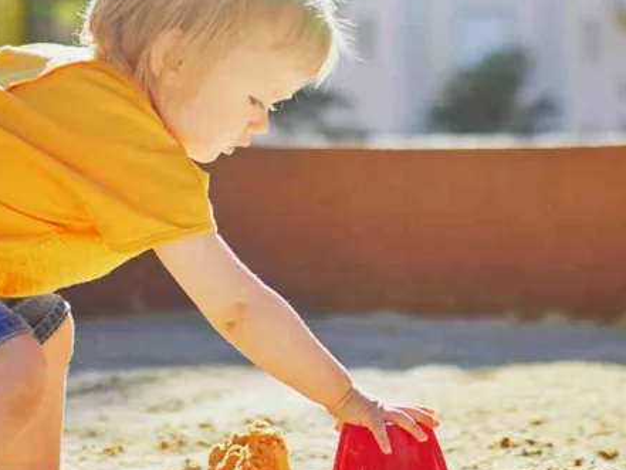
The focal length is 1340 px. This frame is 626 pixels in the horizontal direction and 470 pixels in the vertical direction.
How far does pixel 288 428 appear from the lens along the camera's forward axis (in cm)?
288

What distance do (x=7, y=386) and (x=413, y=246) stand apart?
9.71 feet

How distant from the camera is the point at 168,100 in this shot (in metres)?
1.88

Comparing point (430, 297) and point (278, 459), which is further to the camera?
point (430, 297)

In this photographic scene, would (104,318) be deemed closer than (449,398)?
No

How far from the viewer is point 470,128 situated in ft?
74.2

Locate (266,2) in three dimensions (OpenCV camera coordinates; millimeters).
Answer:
(-65, -321, 1845)

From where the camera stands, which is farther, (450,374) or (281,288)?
(281,288)

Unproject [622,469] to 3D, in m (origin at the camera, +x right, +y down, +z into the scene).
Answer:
(0.54, 0.41, 2.36)

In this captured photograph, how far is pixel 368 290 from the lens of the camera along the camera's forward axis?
178 inches

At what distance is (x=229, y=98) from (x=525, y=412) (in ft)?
4.39

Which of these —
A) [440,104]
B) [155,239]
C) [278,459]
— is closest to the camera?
[155,239]

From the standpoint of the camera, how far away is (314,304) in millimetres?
4502

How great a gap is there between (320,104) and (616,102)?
9707 mm

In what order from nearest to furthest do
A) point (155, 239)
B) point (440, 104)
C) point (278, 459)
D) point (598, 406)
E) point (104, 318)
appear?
1. point (155, 239)
2. point (278, 459)
3. point (598, 406)
4. point (104, 318)
5. point (440, 104)

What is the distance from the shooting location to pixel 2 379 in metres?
1.68

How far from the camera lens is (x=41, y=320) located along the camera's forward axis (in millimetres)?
2031

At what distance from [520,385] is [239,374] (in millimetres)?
728

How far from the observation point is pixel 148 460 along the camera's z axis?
261cm

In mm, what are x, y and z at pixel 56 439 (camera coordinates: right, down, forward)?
(-403, 321, 2072)

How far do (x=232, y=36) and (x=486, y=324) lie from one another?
2.69 m

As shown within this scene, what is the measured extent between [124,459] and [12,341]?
3.14 feet

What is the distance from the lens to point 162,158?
70.5 inches
